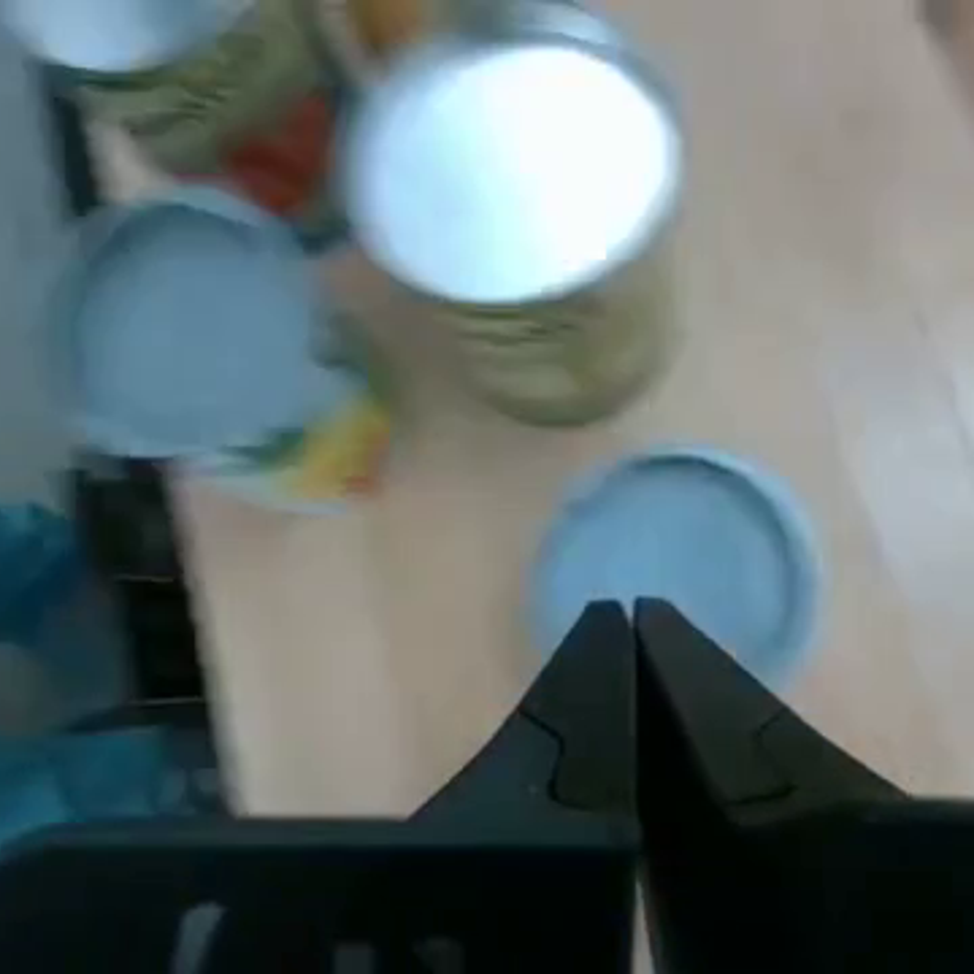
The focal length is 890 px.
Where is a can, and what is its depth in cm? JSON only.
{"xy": [509, 177], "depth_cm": 17.8}
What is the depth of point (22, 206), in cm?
130.9
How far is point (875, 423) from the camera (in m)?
0.298
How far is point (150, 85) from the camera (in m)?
0.208
